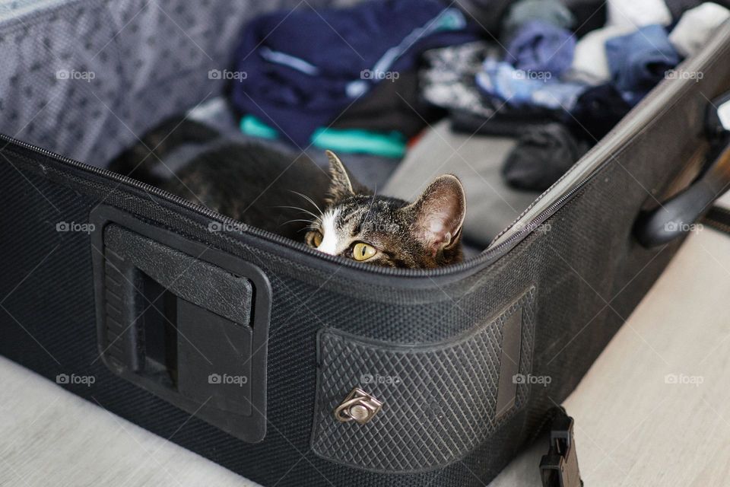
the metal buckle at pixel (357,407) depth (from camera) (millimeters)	774
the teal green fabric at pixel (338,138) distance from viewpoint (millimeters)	1219
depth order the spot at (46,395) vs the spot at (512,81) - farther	spot at (512,81)
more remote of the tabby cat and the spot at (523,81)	spot at (523,81)
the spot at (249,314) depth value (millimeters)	788
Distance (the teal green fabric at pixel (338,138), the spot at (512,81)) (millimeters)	203
